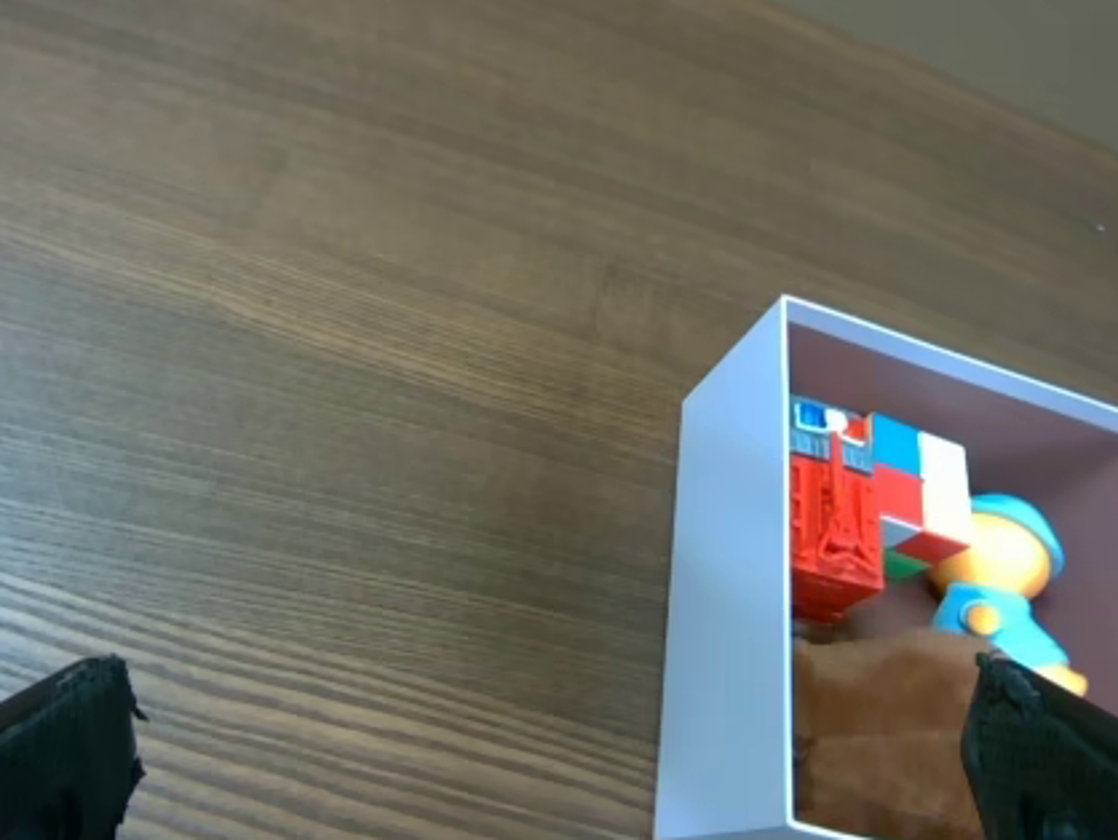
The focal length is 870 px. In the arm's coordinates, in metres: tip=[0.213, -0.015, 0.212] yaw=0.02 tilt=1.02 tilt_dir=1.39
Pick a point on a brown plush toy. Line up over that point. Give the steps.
Brown plush toy: at (883, 688)
Going straight down, the gripper lands at: (333, 832)
Error right in the picture ≈ 0.185 m
Error up in the picture ≈ 0.049 m
Picture right, in the arm's axes = (cos(yaw), sin(yaw)) = (cos(0.02), sin(0.02)) = (1.000, 0.020)
Picture up, in the arm's axes = (-sin(yaw), cos(yaw)) = (-0.020, 1.000)
Move = error right * picture right + error up * picture up = 0.185 * (1.000, 0.020) + 0.049 * (-0.020, 1.000) = (0.184, 0.053) m
New position = tip + move = (0.213, -0.015) + (0.184, 0.053) = (0.397, 0.038) m
Length of the move = sqrt(0.184^2 + 0.053^2) = 0.191 m
Already lined up (within 0.02 m)? 0.191 >= 0.02, so no
